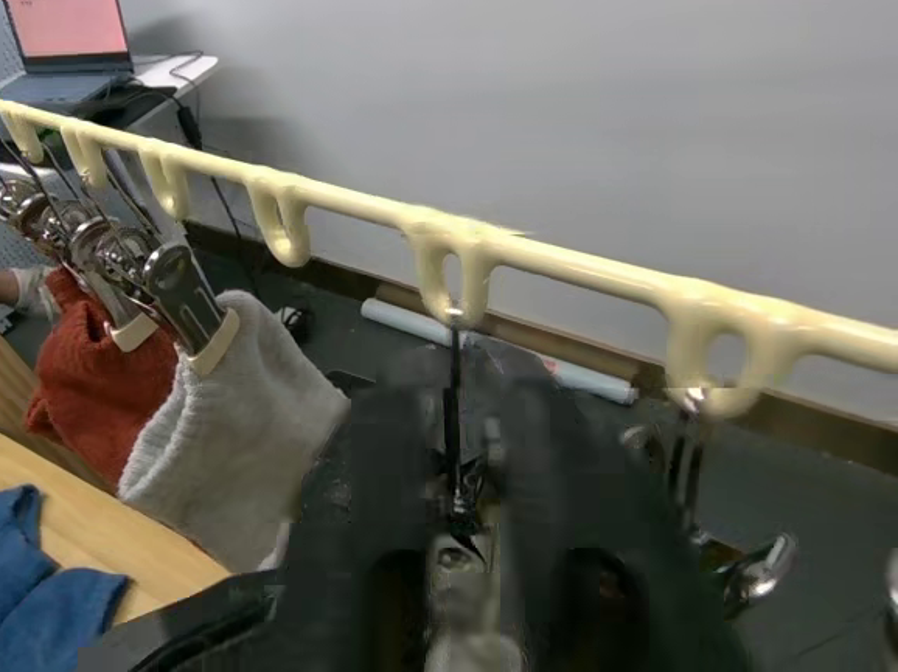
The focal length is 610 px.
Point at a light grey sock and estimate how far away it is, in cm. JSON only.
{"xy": [222, 455], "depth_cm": 20.8}
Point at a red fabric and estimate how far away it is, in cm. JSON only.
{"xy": [98, 393], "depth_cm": 21.5}
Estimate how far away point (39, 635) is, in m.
0.32
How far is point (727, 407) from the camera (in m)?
0.09
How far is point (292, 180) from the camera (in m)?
0.11
